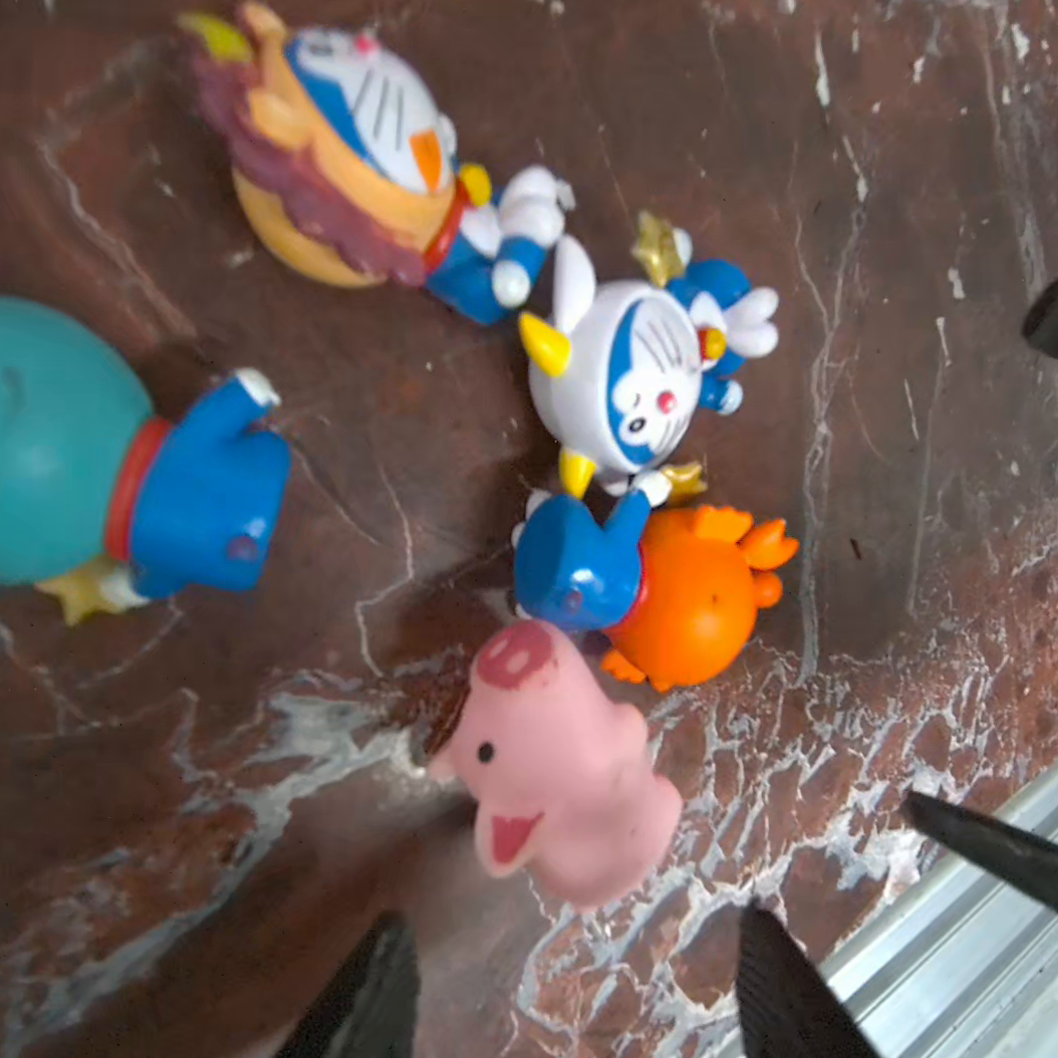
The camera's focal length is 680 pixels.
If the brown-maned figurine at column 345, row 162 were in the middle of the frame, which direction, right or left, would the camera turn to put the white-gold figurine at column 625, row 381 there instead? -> Right
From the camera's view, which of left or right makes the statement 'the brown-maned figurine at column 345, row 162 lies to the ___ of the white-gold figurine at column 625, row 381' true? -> Left
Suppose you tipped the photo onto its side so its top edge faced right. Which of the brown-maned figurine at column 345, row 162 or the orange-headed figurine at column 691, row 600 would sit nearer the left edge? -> The orange-headed figurine
